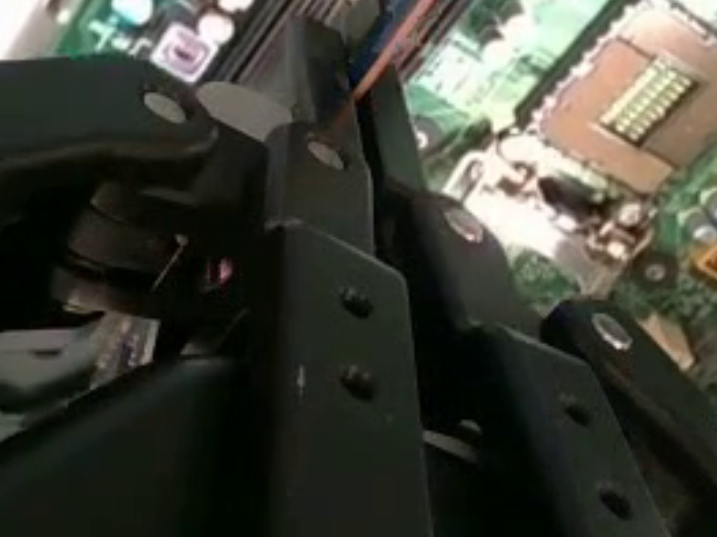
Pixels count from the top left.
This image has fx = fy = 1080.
What's the actual width across the square processor socket at <658, 85>?
Options: 0.028 metres | 0.040 metres
Answer: 0.040 metres
